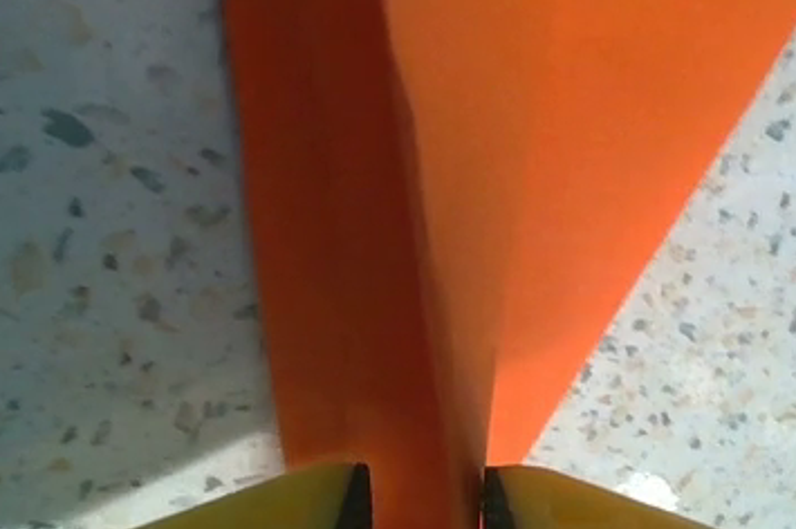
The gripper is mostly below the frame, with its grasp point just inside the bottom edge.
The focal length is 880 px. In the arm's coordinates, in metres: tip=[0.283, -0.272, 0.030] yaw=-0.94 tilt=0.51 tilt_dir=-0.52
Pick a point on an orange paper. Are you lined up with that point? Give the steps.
Orange paper: pixel (512, 10)
Going straight down, the gripper lands at: (374, 443)
Offset right in the image ≈ 0.020 m
Offset up in the image ≈ 0.051 m
Image right, in the arm's axes = (cos(yaw), sin(yaw)) = (cos(-0.94), sin(-0.94)) = (0.590, -0.808)
Image up, in the arm's axes = (-sin(yaw), cos(yaw)) = (0.808, 0.590)
Move = offset right × image right + offset up × image up = 0.020 × (0.590, -0.808) + 0.051 × (0.808, 0.590) = (0.053, 0.014) m
Goal = tip + move = (0.283, -0.272) + (0.053, 0.014) = (0.336, -0.258) m
Distance to move = √(0.053² + 0.014²) = 0.055 m
Lined up (within 0.02 m)? 0.055 ≥ 0.02, so no
